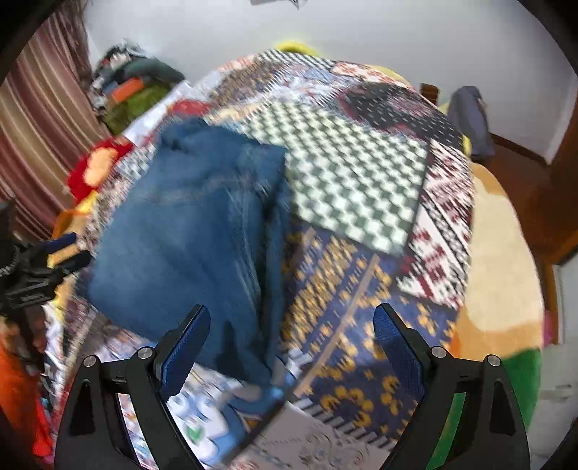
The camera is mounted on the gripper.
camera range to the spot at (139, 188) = 22 cm
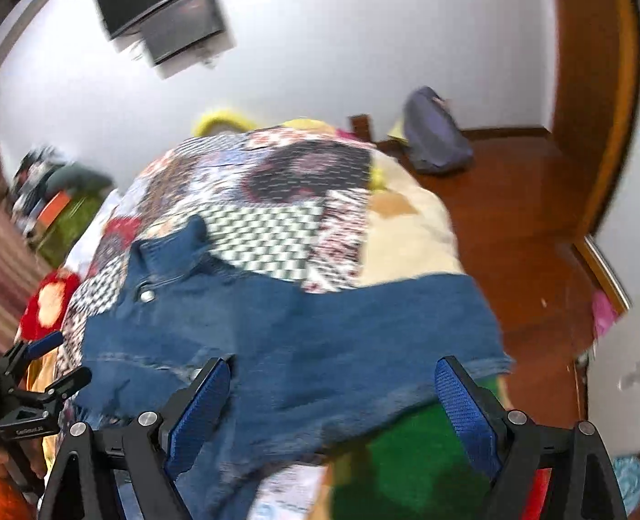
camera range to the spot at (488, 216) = 109 cm
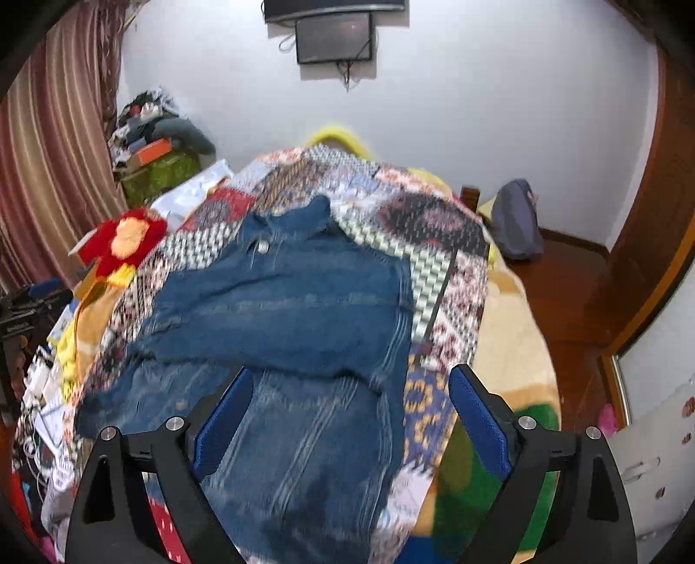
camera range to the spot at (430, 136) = 128 cm
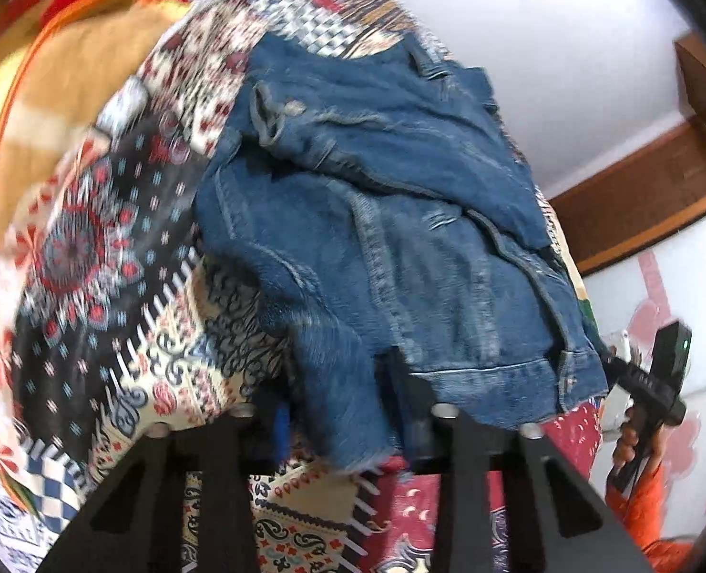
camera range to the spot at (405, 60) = 31 cm
